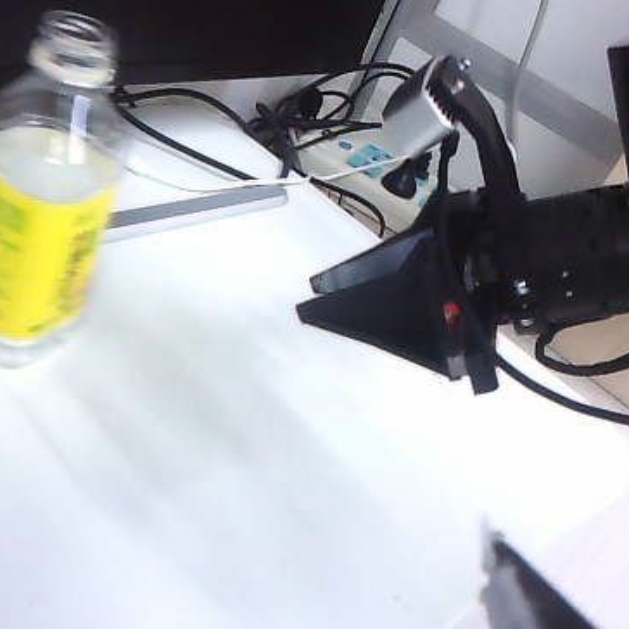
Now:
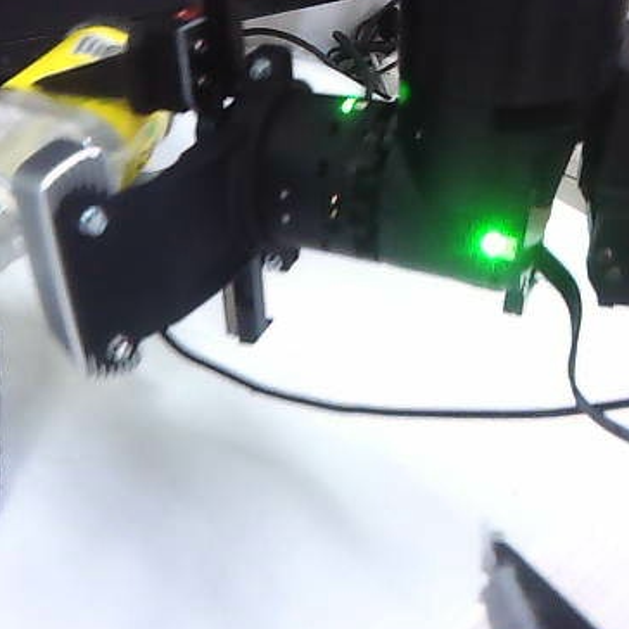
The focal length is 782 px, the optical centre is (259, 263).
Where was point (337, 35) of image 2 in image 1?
[260, 107]
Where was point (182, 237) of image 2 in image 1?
moved
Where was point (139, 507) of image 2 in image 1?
[8, 587]
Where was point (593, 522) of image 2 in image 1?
[472, 627]
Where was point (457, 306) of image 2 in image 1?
[355, 392]
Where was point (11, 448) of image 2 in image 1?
out of view
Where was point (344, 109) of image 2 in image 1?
moved
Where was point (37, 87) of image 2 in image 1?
moved
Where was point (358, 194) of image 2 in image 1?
moved
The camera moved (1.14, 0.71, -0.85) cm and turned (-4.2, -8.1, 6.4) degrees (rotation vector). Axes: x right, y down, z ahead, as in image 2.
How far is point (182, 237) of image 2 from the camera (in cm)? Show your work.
Same point in image 1: it moved, so can't triangulate
Estimated depth: about 24.3 cm
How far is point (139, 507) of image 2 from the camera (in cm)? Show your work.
Same point in image 1: (8, 587)
Lens distortion: small
With the camera's turn undone = (8, 587) rotated by (4.2, 8.1, -6.4) degrees = (162, 531)
Disparity in y = 531 - 507 = 24 px
Pixels from centre = 531 - 263 = 268 px
Depth = (focal length * move down - pixels from centre * move ahead) / disparity = (782 * 0.71 - 268 * (-0.85)) / 24 = (555.22 - (-227.8)) / 24 = 783.02 / 24 = 32.6 cm
